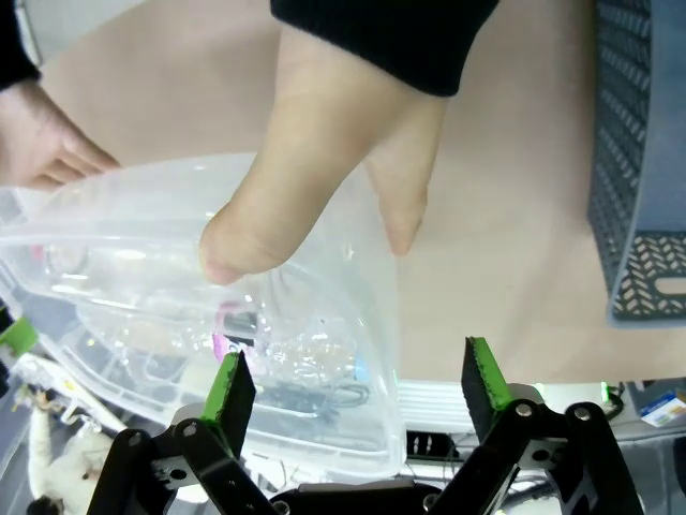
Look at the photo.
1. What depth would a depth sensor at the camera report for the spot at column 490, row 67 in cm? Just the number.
27.7
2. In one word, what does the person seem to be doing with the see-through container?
Moving
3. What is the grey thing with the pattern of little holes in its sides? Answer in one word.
Basket
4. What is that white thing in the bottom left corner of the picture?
It looks like a white fuzzy stuffed toy.
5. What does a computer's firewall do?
Filters network traffic
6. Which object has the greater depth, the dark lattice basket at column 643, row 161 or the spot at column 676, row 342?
spot at column 676, row 342
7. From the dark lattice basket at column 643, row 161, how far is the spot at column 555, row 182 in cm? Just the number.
15.1
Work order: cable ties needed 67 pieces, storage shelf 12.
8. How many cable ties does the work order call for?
The work order calls for 67 pieces.
